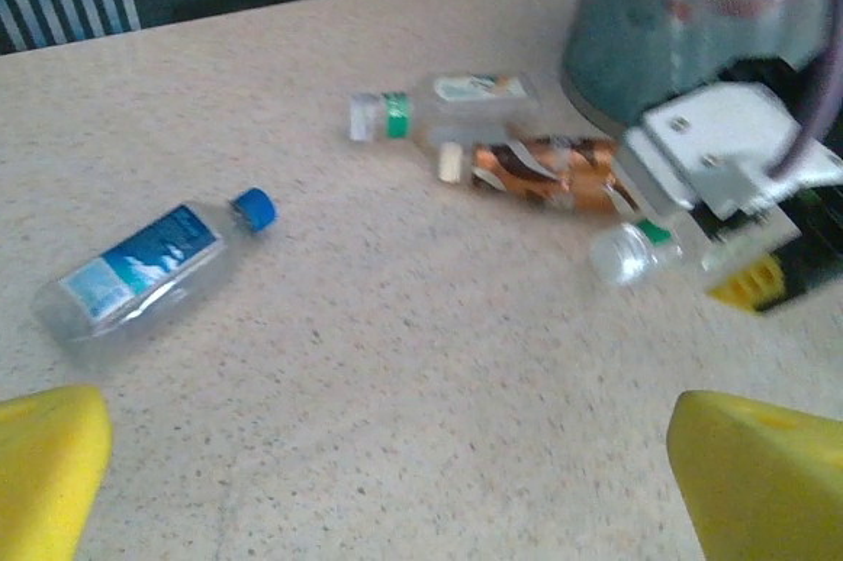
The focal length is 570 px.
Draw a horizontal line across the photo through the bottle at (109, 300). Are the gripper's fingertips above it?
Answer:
No.
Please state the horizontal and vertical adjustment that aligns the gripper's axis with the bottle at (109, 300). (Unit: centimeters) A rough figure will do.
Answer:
Aligning the claw with the bottle at (109, 300) in the end effector's frame takes 17 centimeters to the left and 13 centimeters down.
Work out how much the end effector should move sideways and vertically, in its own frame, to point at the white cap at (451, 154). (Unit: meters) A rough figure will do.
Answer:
To center the white cap at (451, 154) on the tool axis, the gripper moves 0.05 meters to the right and 0.10 meters down.
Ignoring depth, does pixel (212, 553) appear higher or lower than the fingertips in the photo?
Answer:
In the photo, pixel (212, 553) appears lower than the fingertips.
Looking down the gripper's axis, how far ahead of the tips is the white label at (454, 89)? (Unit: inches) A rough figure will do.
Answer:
16 inches or so.
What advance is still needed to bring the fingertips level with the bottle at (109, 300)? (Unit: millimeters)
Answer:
205 millimeters.
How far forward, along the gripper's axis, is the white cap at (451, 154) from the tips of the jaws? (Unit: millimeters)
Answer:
It's 371 millimeters.
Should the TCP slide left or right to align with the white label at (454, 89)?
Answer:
Easy: right.
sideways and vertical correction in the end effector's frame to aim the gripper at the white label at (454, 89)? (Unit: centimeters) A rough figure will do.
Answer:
Move the gripper 6 centimeters to the right and 5 centimeters down.
